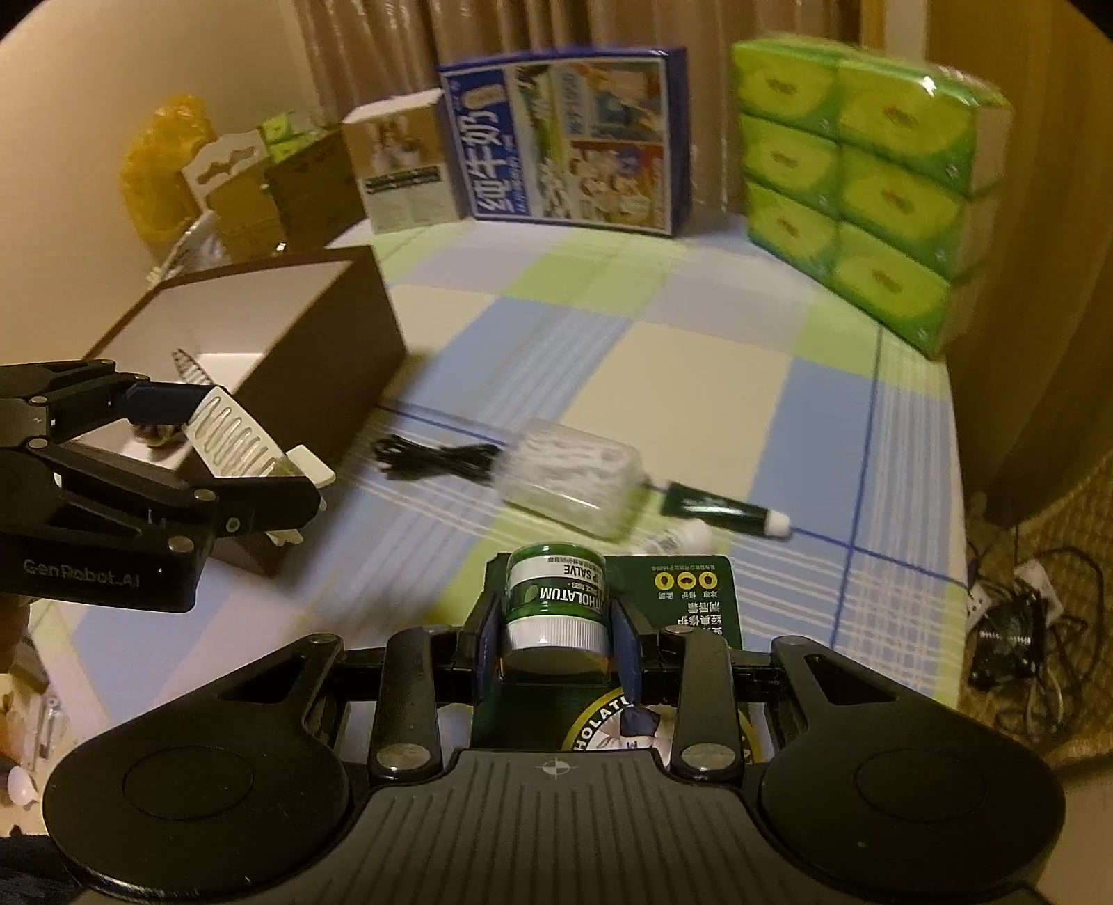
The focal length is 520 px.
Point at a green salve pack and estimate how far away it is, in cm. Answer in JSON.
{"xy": [557, 606], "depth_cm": 12.9}
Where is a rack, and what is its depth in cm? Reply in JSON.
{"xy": [237, 443], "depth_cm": 18.2}
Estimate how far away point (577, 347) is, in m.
0.44
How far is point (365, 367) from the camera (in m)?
0.40
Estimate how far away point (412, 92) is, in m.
1.32
